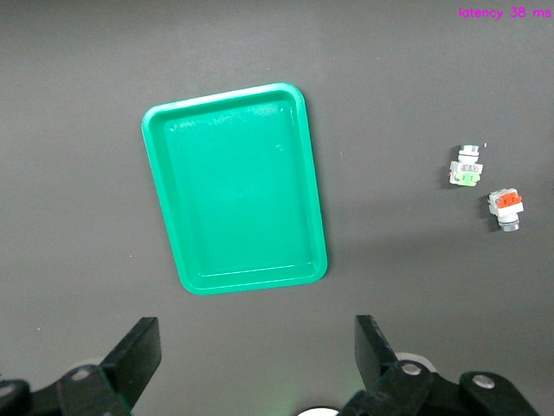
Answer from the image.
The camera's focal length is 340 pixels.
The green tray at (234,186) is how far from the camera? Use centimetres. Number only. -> 57.9
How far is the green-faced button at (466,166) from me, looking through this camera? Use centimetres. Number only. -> 51.7
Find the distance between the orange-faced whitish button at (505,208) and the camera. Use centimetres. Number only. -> 52.3
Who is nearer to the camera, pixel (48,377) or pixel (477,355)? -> pixel (477,355)
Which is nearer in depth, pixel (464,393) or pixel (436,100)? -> pixel (464,393)
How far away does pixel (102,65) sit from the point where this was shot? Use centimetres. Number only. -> 54.6
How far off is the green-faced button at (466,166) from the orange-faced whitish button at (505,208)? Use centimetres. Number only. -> 9.3
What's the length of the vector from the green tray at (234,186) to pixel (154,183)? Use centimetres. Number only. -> 14.3
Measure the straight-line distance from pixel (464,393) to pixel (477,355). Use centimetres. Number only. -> 65.5
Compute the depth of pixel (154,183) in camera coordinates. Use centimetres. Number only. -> 59.0
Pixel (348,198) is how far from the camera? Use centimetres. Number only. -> 56.8
